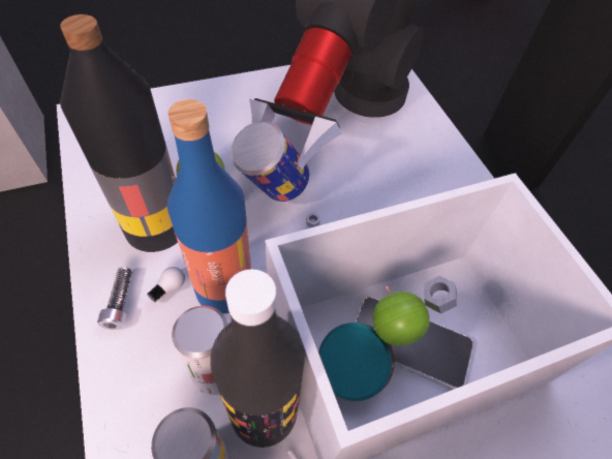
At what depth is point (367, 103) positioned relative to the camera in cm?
78.8

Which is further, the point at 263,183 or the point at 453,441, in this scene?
the point at 263,183

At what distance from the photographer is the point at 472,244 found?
62.5 cm

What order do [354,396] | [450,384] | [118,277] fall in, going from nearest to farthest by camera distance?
1. [354,396]
2. [450,384]
3. [118,277]

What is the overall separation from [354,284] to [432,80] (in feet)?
5.674

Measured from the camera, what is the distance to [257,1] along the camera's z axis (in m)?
2.358

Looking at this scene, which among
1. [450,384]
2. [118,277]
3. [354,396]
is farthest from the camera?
[118,277]

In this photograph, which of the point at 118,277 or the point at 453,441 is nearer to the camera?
the point at 453,441

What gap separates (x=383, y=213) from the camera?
1.576 feet

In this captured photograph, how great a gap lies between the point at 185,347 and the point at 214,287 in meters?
0.113

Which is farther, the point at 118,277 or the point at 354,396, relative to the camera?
the point at 118,277

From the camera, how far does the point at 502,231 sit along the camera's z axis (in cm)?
55.6

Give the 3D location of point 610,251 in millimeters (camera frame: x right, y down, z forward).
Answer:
(1062, 77, 1573)

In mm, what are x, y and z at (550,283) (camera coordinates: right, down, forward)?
(271, 60, 501)

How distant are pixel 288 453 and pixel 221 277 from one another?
0.204 meters

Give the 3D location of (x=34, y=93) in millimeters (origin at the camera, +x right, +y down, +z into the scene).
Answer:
(-1104, -553, 1878)

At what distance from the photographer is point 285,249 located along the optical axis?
46.3cm

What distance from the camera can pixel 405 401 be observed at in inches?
21.06

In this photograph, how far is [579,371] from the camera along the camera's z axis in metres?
0.568

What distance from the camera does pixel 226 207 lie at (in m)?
0.434

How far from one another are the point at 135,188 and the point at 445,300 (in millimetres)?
363

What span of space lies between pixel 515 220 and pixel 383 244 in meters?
0.157

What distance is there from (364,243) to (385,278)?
0.400 feet
